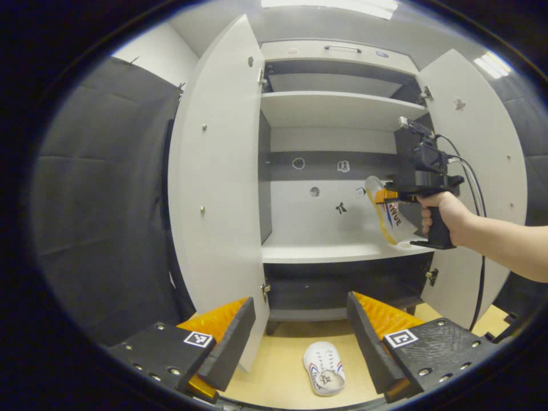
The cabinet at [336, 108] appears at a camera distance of 44.5 cm.
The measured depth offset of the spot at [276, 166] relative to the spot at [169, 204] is 52.2 cm.
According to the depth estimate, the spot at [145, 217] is 75.7 cm from the camera.
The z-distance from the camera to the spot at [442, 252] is 32.1 cm.
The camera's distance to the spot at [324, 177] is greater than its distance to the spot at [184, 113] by 49.7 cm.
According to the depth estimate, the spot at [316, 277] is 63.9 cm from the camera.
